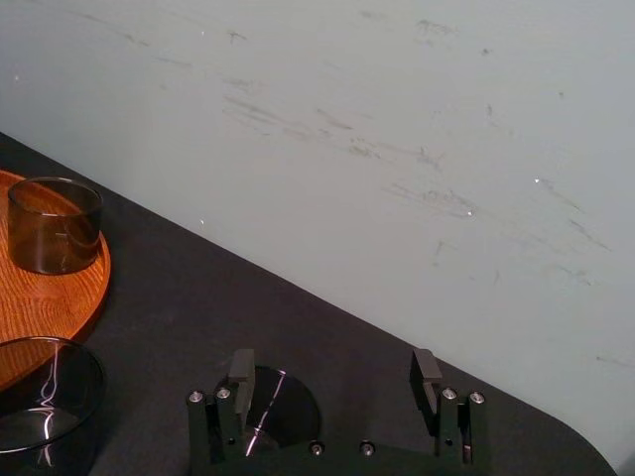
Prompt: I want to know how far the point at 75,134 is from the camera. A rough figure will do. Write numbers in words.
Response: nineteen inches

Prompt: I want to know how far the point at 243,282 is from the camera. A rough figure will do. Write numbers in words.
Response: sixteen inches

Prompt: I want to know how far the point at 403,97 is from the camera. A rough figure will do. Write numbers in words.
Response: fourteen inches

